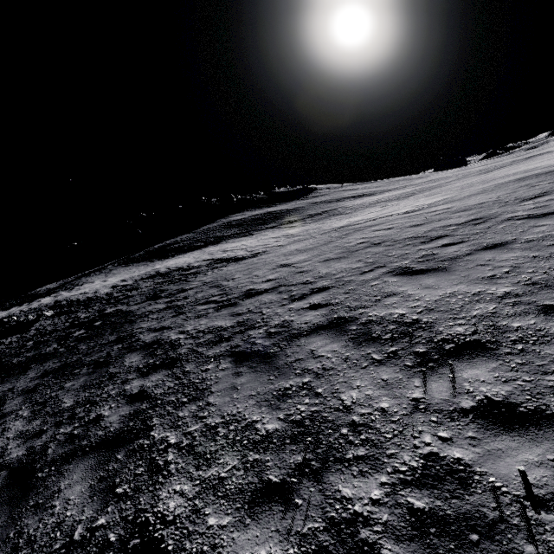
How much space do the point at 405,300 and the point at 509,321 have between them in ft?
5.49

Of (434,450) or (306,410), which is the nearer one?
(434,450)

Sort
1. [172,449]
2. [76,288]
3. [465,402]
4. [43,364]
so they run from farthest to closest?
[76,288] → [43,364] → [172,449] → [465,402]

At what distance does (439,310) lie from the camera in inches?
176

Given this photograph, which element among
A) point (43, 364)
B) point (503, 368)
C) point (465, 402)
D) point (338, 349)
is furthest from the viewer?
point (43, 364)

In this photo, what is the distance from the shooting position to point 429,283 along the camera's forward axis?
5.50 meters

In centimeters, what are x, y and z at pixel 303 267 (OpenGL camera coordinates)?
(99, 34, -1038)

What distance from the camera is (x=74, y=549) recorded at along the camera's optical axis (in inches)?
115

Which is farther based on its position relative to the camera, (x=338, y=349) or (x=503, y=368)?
(x=338, y=349)

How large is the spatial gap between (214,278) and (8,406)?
906cm

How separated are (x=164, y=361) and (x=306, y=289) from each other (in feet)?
13.5

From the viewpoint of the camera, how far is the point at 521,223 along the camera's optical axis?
7.08 m

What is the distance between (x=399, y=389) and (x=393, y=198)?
31350mm

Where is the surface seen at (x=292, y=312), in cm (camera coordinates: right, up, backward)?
(36, -84, -665)

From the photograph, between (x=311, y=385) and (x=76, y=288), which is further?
(x=76, y=288)

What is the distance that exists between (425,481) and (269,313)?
5076 mm

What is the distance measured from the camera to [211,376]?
5.19 m

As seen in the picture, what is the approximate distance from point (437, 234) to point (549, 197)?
3.59m

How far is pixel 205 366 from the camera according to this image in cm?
566

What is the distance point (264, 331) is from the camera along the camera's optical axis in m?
6.19

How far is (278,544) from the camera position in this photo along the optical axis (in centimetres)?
225

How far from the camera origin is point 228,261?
20141 millimetres

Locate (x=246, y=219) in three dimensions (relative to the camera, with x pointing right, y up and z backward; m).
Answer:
(-5.70, 10.68, -51.41)
